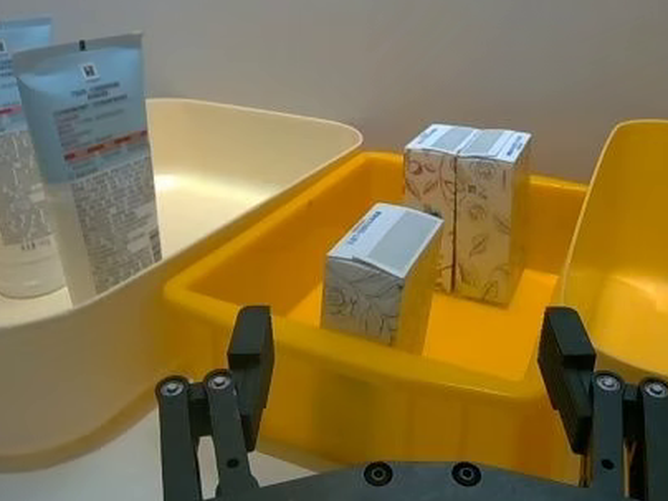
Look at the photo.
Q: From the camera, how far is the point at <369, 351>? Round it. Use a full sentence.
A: Relative to the camera, the point at <369, 351> sits at a depth of 0.27 meters.
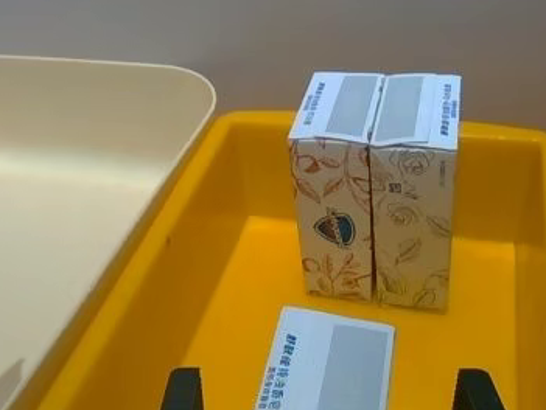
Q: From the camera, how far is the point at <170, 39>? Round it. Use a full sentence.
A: Relative to the camera, the point at <170, 39> sits at a depth of 0.38 meters.
